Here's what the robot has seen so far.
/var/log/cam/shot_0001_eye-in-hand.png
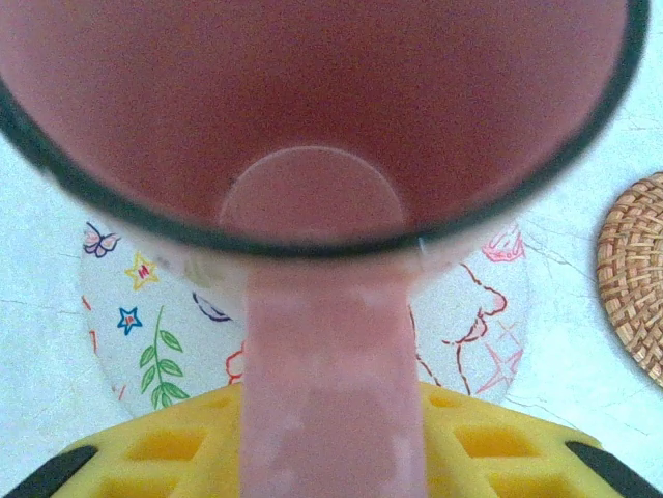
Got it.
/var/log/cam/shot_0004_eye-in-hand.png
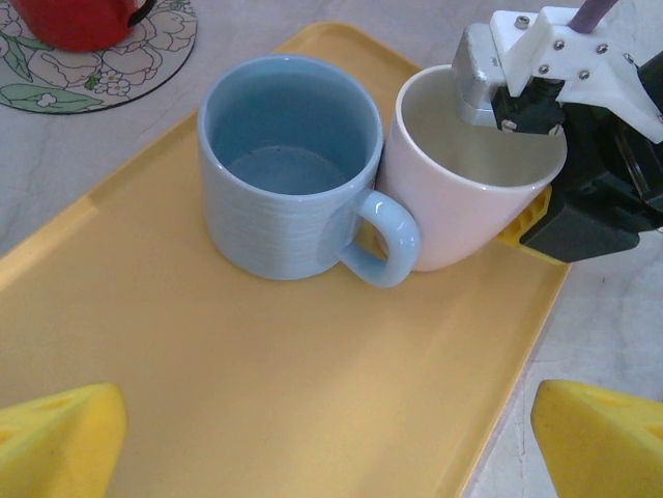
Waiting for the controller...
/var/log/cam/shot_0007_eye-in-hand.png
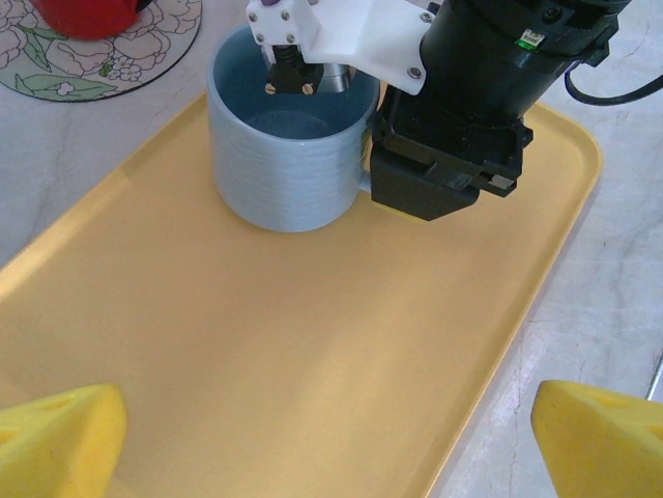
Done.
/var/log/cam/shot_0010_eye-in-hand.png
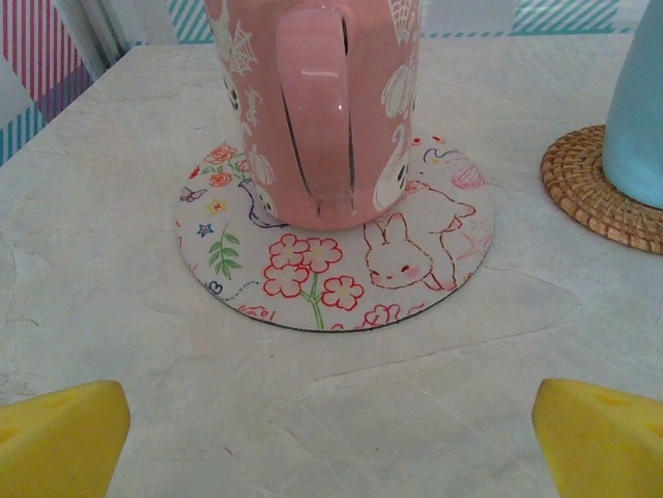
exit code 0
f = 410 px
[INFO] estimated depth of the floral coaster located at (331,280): 190 mm
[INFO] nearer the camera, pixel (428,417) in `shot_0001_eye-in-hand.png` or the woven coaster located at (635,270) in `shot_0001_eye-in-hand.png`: pixel (428,417) in `shot_0001_eye-in-hand.png`
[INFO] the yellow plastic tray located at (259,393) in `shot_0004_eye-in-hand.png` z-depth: 220 mm
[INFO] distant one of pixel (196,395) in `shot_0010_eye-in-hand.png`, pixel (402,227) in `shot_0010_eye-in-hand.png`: pixel (402,227) in `shot_0010_eye-in-hand.png`
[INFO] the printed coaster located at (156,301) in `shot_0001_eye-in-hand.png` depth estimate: 153 mm
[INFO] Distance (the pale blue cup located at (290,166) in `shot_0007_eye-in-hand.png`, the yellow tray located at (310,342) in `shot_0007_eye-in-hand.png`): 108 mm
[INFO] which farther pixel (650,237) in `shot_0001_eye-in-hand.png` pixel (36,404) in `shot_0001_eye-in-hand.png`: pixel (650,237) in `shot_0001_eye-in-hand.png`
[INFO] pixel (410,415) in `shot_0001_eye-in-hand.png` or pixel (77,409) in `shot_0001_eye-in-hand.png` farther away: pixel (77,409) in `shot_0001_eye-in-hand.png`
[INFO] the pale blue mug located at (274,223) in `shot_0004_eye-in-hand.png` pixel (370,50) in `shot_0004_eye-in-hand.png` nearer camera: the pale blue mug located at (274,223) in `shot_0004_eye-in-hand.png`
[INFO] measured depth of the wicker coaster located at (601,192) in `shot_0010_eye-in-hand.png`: 211 mm
